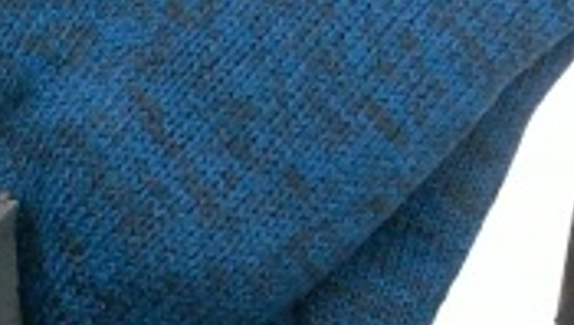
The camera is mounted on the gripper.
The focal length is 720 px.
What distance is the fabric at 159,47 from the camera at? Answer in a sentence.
The distance between the lens and the fabric at 159,47 is 113 mm.

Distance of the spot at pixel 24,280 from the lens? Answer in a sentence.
Seen from the camera, the spot at pixel 24,280 lies at a depth of 98 mm.

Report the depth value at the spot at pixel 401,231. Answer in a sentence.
Along the camera's viewing axis, the spot at pixel 401,231 is 123 mm out.

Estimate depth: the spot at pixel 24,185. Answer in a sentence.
The range from the camera to the spot at pixel 24,185 is 101 mm.

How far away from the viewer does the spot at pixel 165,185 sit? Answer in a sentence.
The spot at pixel 165,185 sits 99 mm from the camera.

